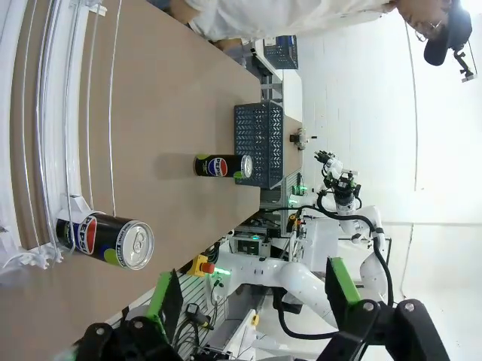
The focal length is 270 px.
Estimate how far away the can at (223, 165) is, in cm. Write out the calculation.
Real size ≈ 14.9 cm
Endpoints: (194, 165), (252, 166)
Size in pixels = √((252 - 194)² + (166 - 165)²) = 58 px
Depth = focal length × real size / size in pixels = 270 × 14.9 / 58 = 69.4 cm
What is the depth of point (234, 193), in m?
0.956
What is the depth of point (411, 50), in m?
3.739
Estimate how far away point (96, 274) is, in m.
0.389
